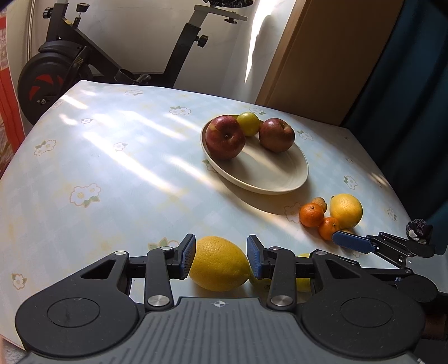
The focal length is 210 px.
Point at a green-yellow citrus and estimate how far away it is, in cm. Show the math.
Position in the image: (249, 123)
Endpoints: (243, 112), (256, 134)
Span in pixels = sqrt((256 - 243)^2 + (134 - 112)^2) = 26 px
Actual span: about 4.5 cm
Depth = focal length * actual span / span in pixels = 210 * 4.5 / 26 = 36.3 cm
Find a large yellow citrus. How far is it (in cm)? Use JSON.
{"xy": [220, 265], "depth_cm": 17.5}
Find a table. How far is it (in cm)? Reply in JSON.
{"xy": [112, 168], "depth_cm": 26.9}
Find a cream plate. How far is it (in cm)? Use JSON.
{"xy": [280, 182], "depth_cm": 33.4}
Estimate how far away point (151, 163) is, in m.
0.294
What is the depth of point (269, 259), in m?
0.104
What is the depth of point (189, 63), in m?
0.942
